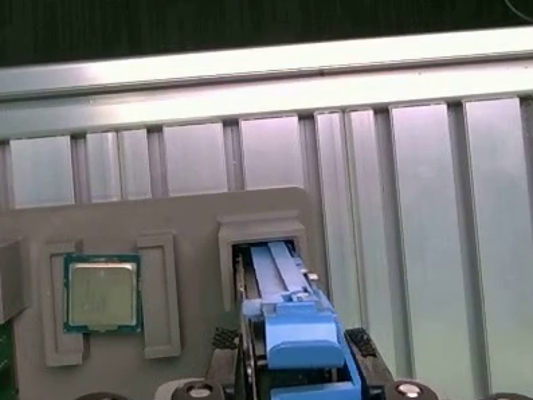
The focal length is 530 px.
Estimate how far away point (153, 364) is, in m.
0.262
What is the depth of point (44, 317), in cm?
25.4
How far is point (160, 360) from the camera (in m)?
0.262
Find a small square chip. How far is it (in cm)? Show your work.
Pixel: (102, 282)
Edges: (103, 255), (103, 330)
Size in pixels = 330 - 255 = 75 px
Physical size ≈ 3.6 cm
Depth = focal length · physical size / size in pixels = 530 · 3.6 / 75 = 25.4 cm
